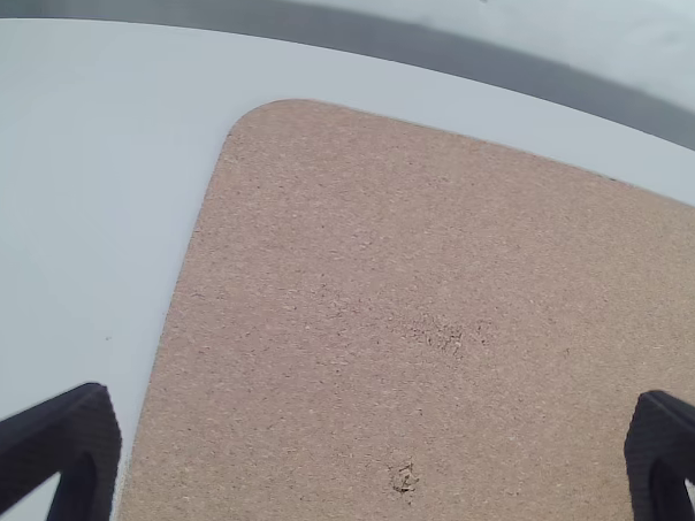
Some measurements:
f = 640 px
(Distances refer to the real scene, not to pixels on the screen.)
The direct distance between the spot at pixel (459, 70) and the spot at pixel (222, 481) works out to 58.4cm.
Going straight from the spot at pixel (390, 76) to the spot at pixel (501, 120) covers 7.0cm.
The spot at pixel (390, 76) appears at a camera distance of 36.4cm.
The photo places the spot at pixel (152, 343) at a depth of 28.4cm.
